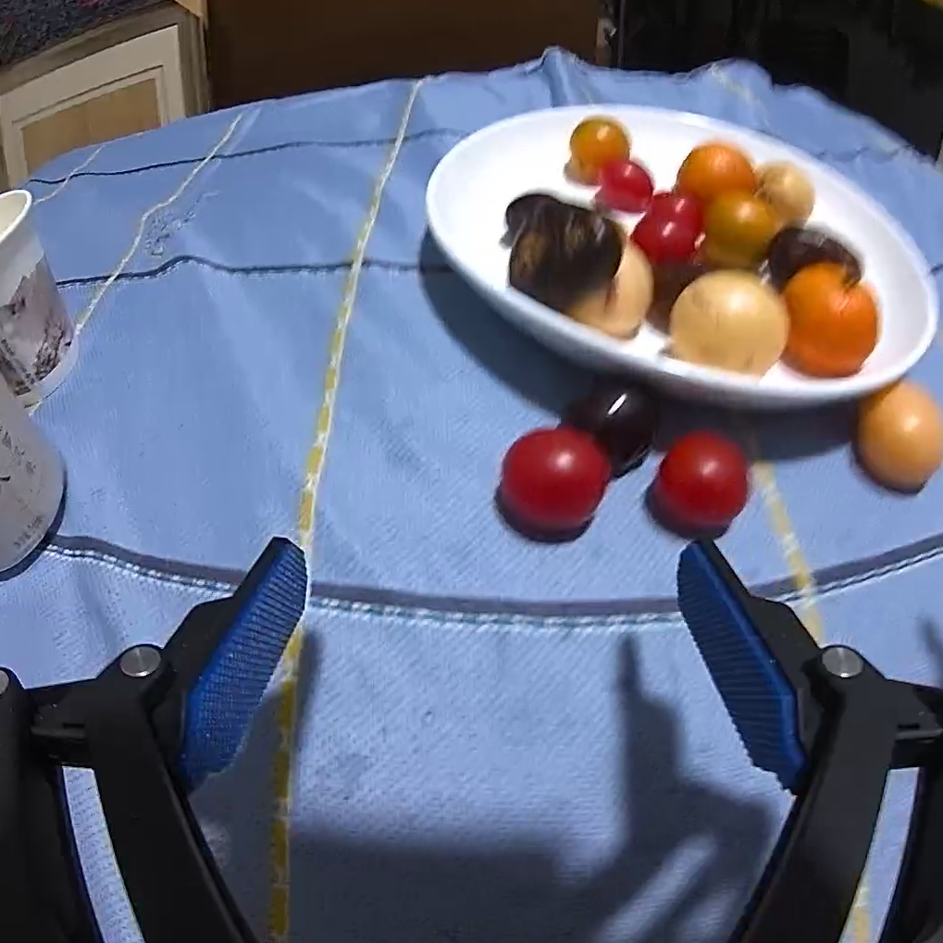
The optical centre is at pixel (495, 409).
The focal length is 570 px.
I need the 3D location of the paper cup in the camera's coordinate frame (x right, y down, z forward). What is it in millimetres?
(-203, -29, 192)
